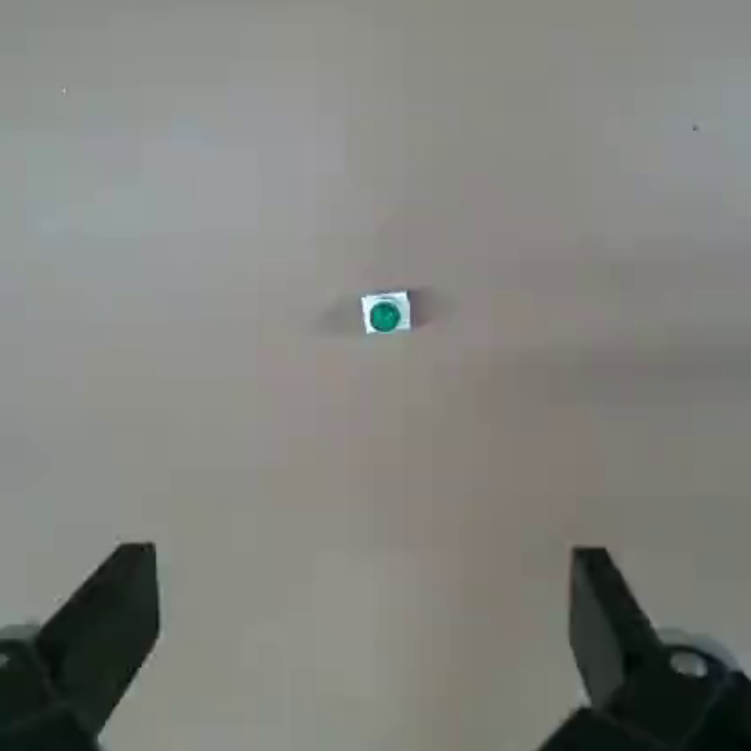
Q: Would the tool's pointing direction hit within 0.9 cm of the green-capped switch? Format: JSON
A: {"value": false}
